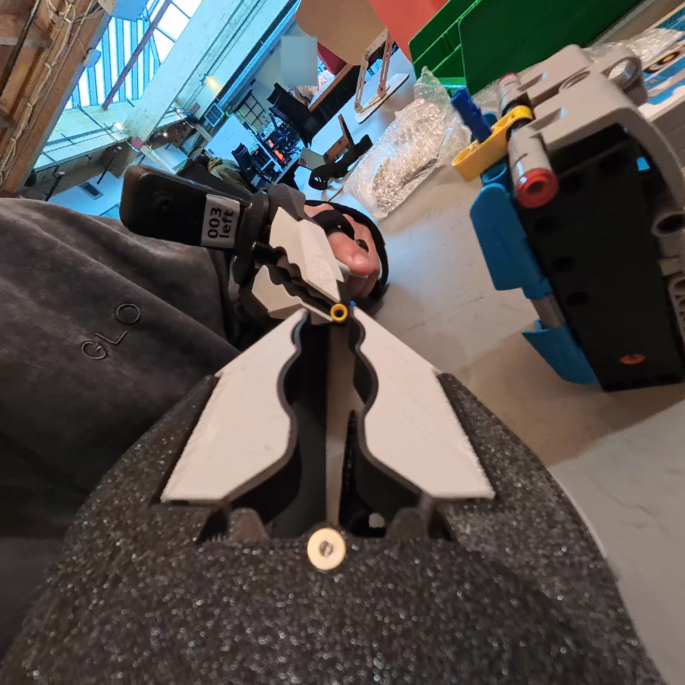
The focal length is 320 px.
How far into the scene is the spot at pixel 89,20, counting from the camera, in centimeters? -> 355.3 cm
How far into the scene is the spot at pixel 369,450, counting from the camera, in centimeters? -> 7.2 cm
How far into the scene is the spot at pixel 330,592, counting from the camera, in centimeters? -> 4.7 cm
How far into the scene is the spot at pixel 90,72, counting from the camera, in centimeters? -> 460.2 cm
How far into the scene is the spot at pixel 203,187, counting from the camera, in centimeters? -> 23.3 cm
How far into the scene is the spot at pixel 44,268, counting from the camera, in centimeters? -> 28.3 cm
